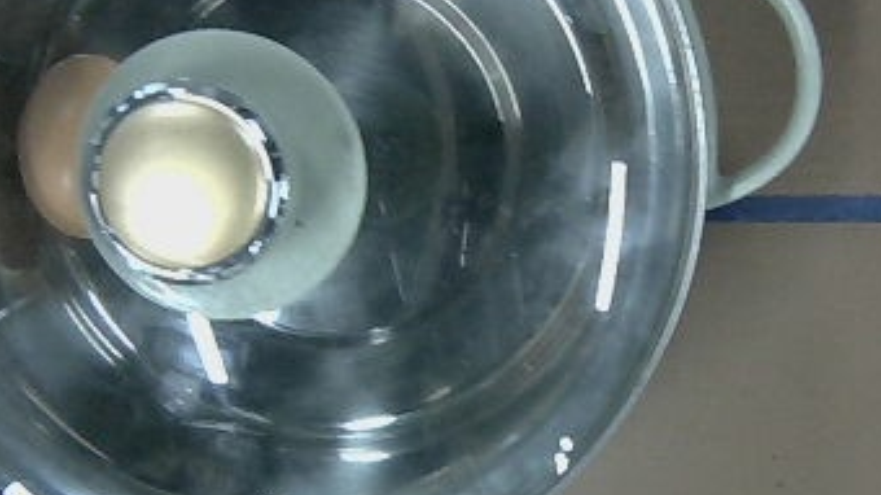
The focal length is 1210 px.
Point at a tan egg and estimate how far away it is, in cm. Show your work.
Pixel: (55, 117)
Edges: (46, 216), (73, 57)
Size in pixels = sqrt((73 - 46)^2 + (216 - 57)^2) = 161 px
Actual size ≈ 5.1 cm
Depth = focal length * actual size / size in pixels = 1210 * 5.1 / 161 = 38.3 cm
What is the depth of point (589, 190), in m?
0.358
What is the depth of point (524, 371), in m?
0.369
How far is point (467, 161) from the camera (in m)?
0.412
